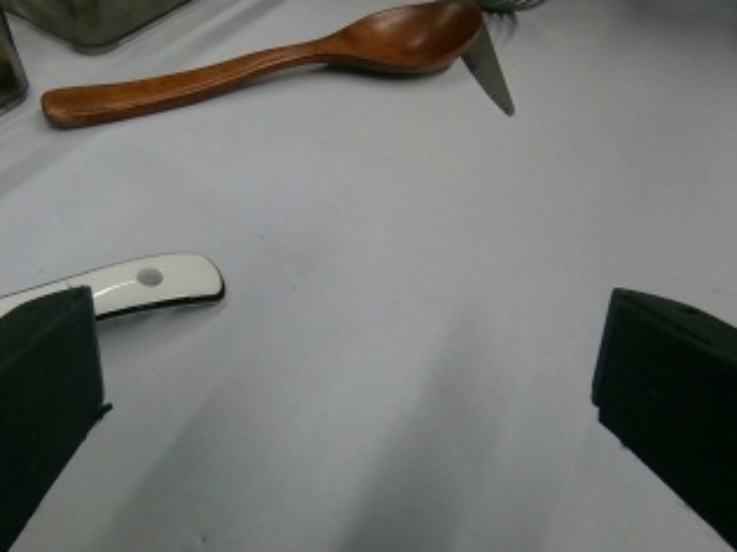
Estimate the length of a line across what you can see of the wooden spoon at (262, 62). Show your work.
True size ~ 17.3 cm
Edge pixels: (43, 97), (478, 29)
Apparent size = sqrt((478 - 43)**2 + (97 - 29)**2) = 440 px
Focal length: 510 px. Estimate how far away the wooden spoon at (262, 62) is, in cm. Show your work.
Distance from the camera = focal length * true size / apparent size = 510 * 17.3 / 440 = 20.1 cm
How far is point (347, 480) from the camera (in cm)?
11.6
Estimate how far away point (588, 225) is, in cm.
17.6
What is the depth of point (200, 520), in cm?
10.8
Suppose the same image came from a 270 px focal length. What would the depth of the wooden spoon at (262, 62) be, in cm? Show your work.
Distance from the camera = focal length * true size / apparent size = 270 * 17.3 / 440 = 10.6 cm
